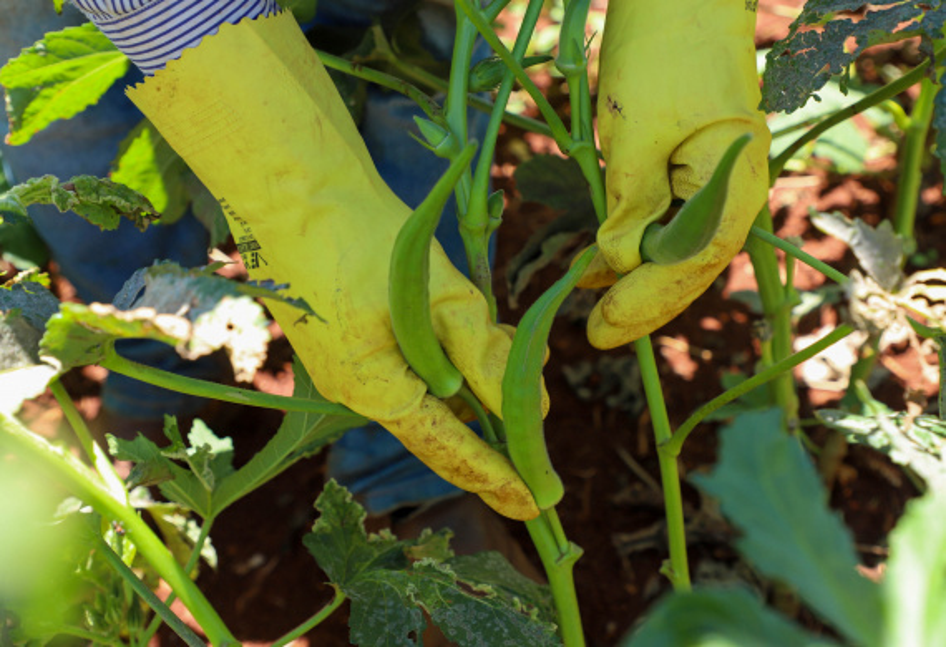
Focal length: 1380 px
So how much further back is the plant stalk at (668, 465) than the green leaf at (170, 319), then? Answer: 15.2 centimetres
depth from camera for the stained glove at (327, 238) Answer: 71.3 centimetres
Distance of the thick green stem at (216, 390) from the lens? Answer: 62.8 centimetres
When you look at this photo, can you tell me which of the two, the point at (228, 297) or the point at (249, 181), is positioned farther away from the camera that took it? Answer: the point at (249, 181)
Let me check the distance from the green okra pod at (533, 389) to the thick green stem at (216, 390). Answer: 14.9 centimetres
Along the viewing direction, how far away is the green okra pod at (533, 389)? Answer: 66.0 centimetres
